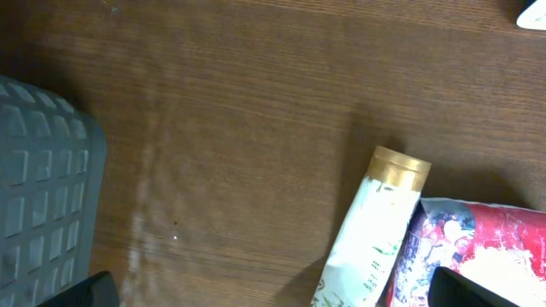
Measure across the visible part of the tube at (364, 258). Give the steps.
True span ≈ 5.7 cm
Edges: (333, 245), (390, 269)
Span in pixels = √((390 − 333)² + (269 − 245)²) = 62 px
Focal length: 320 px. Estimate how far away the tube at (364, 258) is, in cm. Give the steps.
Distance from the camera = focal length × true span / span in pixels = 320 × 5.7 / 62 = 29.4 cm
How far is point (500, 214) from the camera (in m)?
0.25
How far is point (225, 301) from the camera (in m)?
0.33
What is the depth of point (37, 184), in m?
0.23
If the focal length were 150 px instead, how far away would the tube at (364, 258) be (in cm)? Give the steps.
Distance from the camera = focal length × true span / span in pixels = 150 × 5.7 / 62 = 13.8 cm
